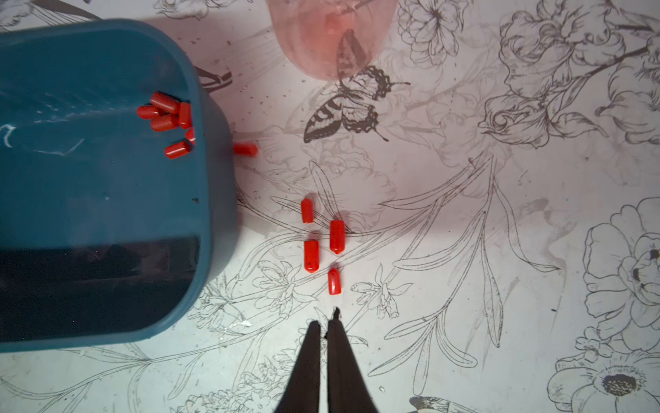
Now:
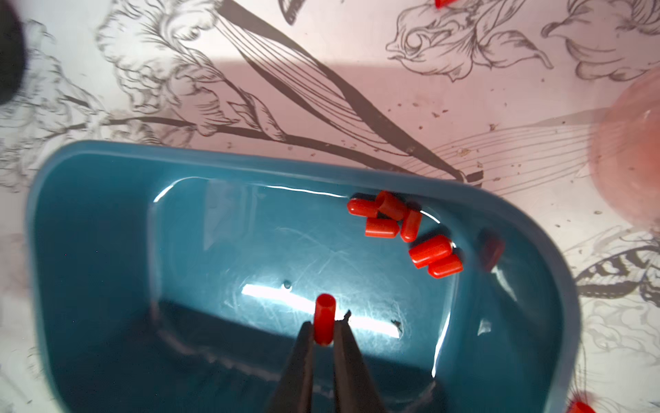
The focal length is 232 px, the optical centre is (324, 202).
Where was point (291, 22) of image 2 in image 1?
[88, 2]
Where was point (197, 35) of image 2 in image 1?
[18, 21]
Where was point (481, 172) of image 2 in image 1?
[229, 73]
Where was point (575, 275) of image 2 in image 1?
[304, 126]
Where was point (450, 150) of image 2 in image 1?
[207, 62]
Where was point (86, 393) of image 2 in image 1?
out of view
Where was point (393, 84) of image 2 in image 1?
[162, 28]
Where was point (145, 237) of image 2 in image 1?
out of view
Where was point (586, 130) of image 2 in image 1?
[281, 33]
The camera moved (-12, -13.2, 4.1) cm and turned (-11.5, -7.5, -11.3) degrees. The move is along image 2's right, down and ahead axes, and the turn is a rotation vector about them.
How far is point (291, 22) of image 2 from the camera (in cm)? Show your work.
In image 1: (88, 2)
Lens distortion: small, but non-square pixels can throw off triangulation
Estimated depth ≈ 14.2 cm
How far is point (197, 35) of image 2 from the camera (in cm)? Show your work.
In image 1: (18, 21)
Lens distortion: small, but non-square pixels can throw off triangulation
Estimated depth ≈ 15.5 cm
